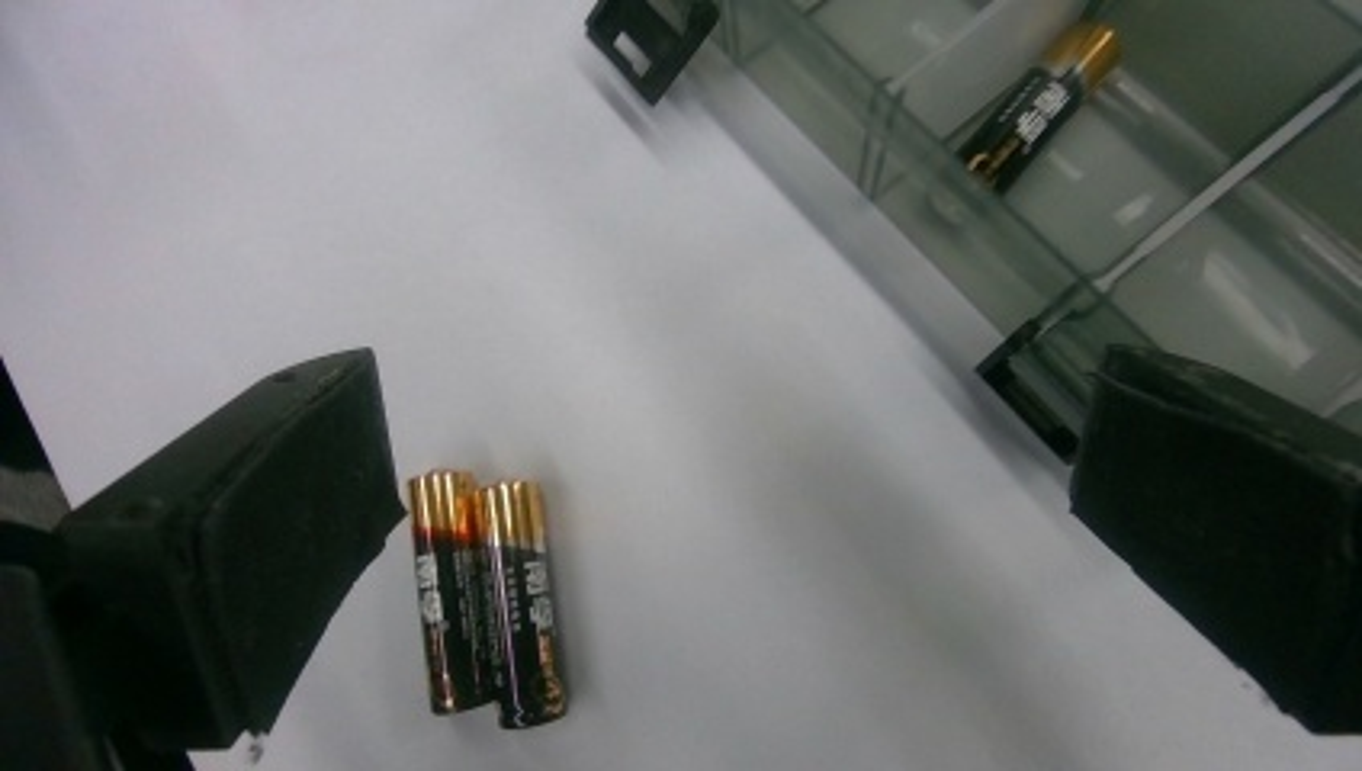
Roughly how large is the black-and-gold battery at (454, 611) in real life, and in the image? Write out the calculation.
True span ~ 4.8 cm
Endpoints: (442, 472), (463, 709)
Span in pixels = sqrt((463 - 442)**2 + (709 - 472)**2) = 238 px
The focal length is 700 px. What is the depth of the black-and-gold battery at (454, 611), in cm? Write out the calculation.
Depth = focal length * true span / span in pixels = 700 * 4.8 / 238 = 14.1 cm
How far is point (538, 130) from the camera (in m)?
0.178
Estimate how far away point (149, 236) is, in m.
0.187
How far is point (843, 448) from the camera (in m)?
0.151
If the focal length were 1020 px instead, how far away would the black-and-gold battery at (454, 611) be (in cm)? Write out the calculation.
Depth = focal length * true span / span in pixels = 1020 * 4.8 / 238 = 20.6 cm
